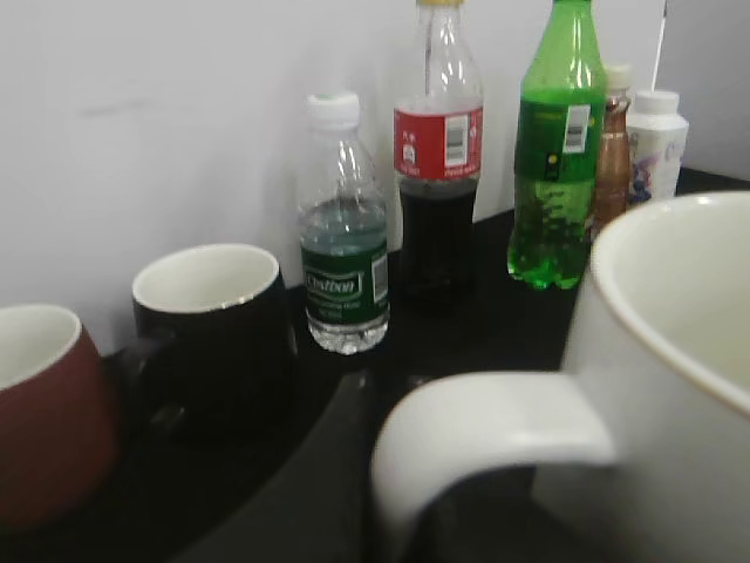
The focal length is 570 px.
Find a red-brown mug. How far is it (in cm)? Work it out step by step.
Location: (59, 411)
Edge pixels: (59, 307), (59, 514)
Apparent size = 514 - 307 = 207 px
Physical size ≈ 8.6 cm
Depth = focal length · physical size / apparent size = 570 · 8.6 / 207 = 23.7 cm
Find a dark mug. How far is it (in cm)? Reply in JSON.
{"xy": [238, 304], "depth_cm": 26.0}
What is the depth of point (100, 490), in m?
0.255
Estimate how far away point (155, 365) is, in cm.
25.3
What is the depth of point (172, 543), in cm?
23.0
